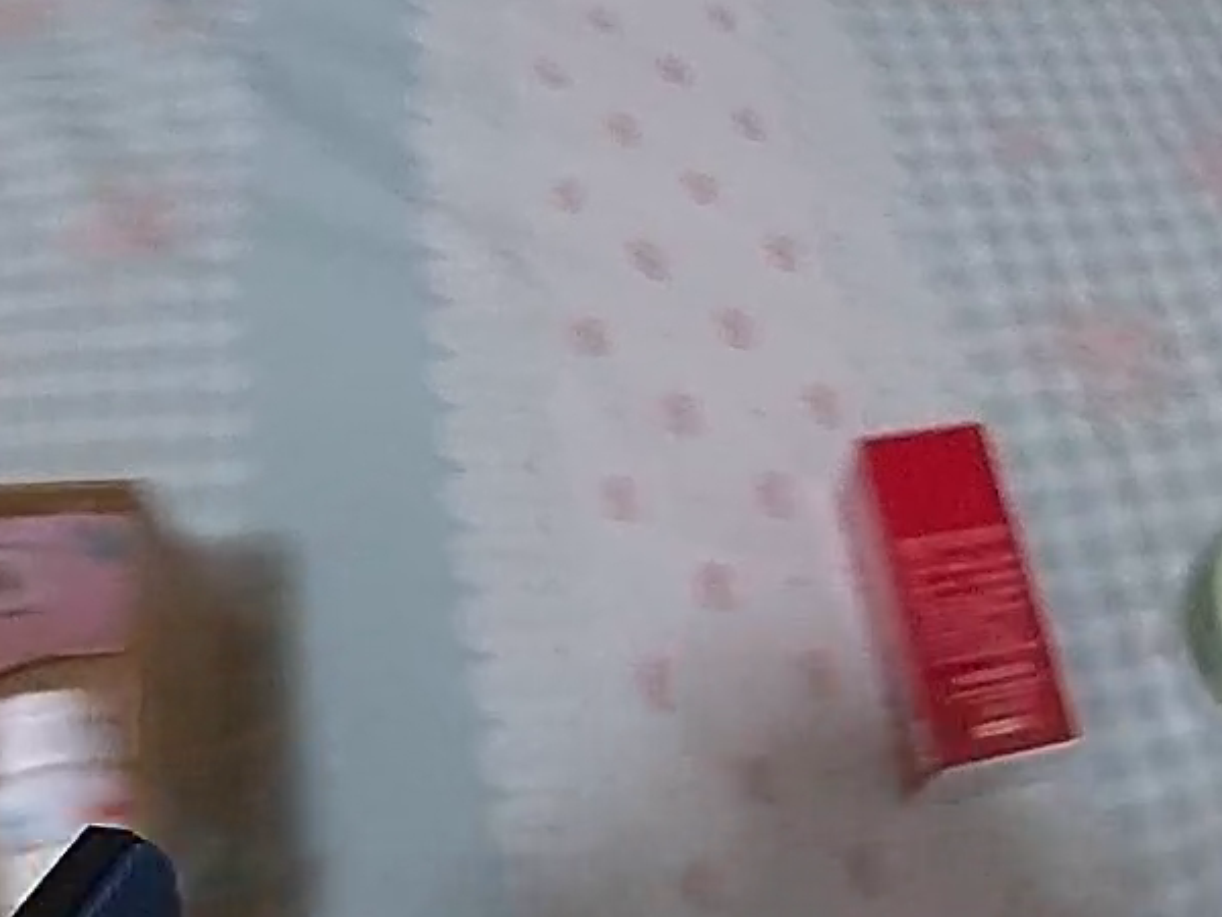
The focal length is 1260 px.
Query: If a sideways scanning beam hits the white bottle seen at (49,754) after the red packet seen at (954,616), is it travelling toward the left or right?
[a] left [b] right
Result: a
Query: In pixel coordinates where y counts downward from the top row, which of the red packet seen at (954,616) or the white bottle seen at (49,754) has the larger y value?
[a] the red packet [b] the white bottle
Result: b
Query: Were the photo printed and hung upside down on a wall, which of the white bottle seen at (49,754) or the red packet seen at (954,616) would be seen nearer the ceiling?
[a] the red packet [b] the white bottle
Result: b
